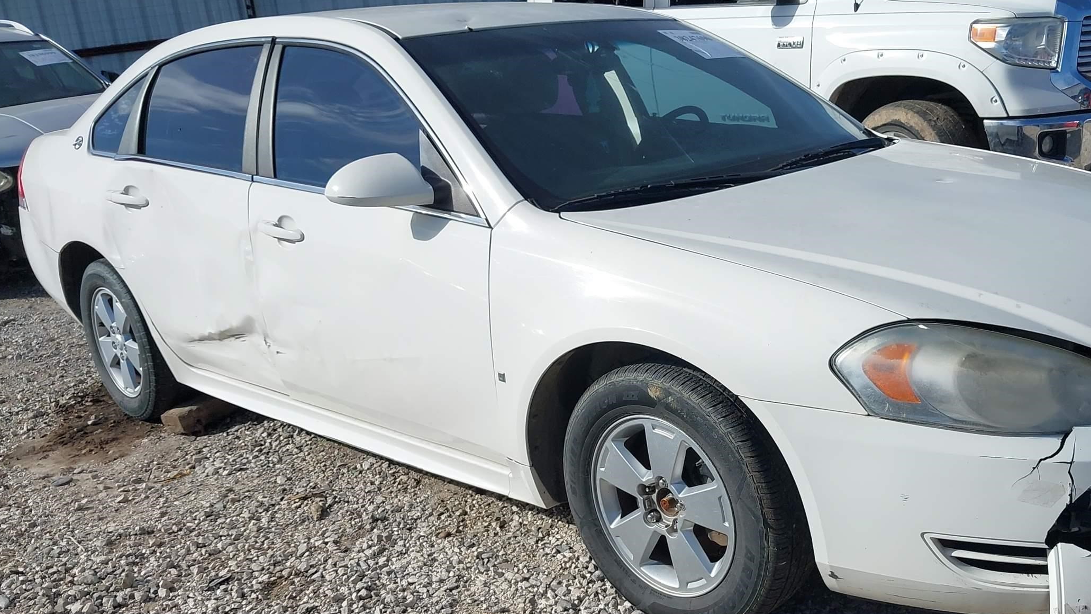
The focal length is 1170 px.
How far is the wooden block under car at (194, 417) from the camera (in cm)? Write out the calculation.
Edges: (165, 428), (234, 406)
True size ≈ 30.3 cm
Size in pixels = sqrt((234 - 165)^2 + (428 - 406)^2) = 72 px
Distance = focal length * true size / size in pixels = 1170 * 30.3 / 72 = 492.4 cm
